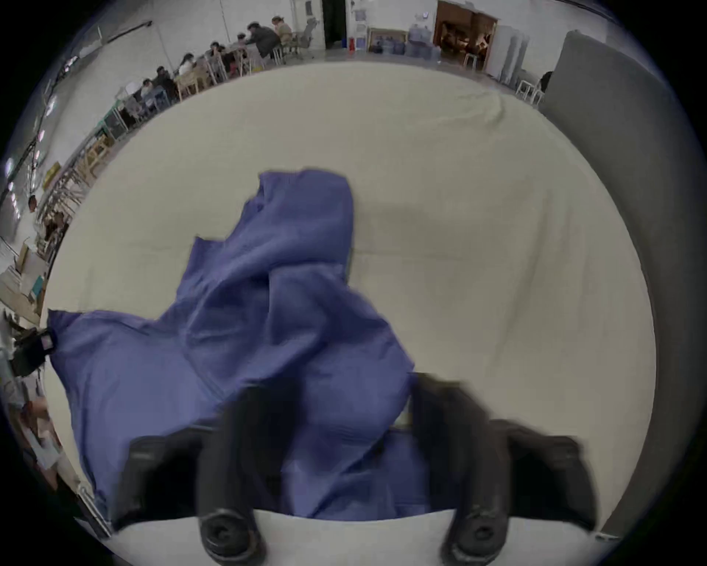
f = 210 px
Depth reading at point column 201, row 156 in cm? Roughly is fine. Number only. 23
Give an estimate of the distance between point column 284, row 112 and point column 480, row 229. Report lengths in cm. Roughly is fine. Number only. 35
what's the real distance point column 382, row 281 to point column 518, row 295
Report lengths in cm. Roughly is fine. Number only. 12
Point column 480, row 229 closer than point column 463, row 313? no
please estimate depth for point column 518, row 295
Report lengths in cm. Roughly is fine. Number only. 14
